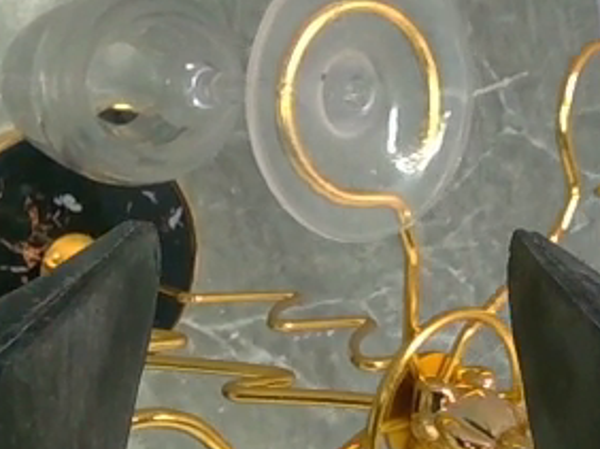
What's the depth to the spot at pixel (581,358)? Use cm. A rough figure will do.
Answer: approximately 11 centimetres
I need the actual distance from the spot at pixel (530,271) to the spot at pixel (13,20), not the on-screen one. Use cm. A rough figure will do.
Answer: approximately 38 centimetres
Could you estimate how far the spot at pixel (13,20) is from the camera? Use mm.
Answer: approximately 439 millimetres
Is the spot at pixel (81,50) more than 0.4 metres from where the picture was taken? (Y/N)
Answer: N
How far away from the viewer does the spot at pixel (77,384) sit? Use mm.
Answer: approximately 112 millimetres
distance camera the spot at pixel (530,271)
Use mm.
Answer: approximately 136 millimetres
